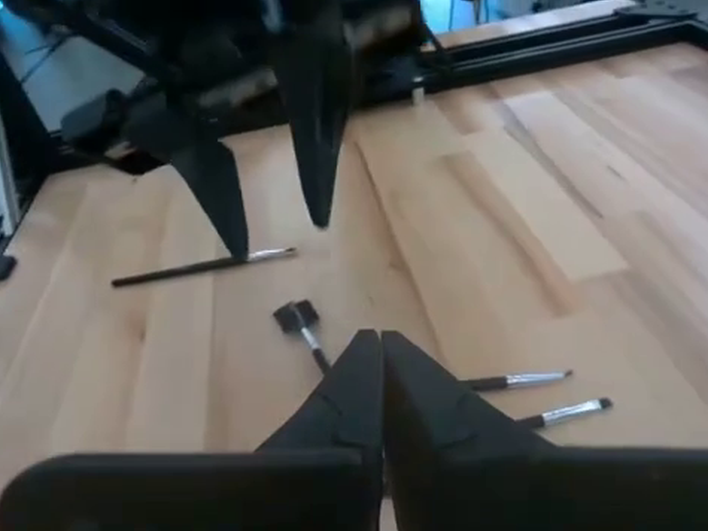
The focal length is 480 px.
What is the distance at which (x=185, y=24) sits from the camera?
217 mm

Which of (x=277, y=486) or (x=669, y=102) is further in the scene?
(x=669, y=102)

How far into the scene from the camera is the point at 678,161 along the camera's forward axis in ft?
1.280

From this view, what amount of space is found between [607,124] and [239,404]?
39.6cm

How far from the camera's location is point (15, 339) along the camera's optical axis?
32.9cm

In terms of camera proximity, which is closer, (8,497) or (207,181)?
(8,497)

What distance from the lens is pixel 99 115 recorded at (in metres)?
0.227

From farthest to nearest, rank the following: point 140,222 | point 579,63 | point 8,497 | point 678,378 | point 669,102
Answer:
point 579,63, point 669,102, point 140,222, point 678,378, point 8,497

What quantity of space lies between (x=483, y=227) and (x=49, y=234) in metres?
0.374

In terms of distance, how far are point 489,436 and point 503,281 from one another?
266mm

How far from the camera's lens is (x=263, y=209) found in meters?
0.410

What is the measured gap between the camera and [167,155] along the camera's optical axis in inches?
9.06

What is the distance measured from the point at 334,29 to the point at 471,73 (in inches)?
14.84

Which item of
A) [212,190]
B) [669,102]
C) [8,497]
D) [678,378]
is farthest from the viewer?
[669,102]

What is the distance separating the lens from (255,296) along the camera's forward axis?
1.091ft

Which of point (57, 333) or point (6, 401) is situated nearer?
point (6, 401)

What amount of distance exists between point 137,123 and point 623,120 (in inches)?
16.36

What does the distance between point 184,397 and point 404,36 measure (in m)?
0.227

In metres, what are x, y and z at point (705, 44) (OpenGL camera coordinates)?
(0.372, 0.234, -0.529)

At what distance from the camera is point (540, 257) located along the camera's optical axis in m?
0.329

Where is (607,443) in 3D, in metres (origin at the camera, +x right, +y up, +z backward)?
(0.119, -0.084, -0.232)

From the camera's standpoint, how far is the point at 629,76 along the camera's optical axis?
507 mm

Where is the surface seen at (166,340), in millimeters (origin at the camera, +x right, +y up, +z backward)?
(-123, -49, -311)
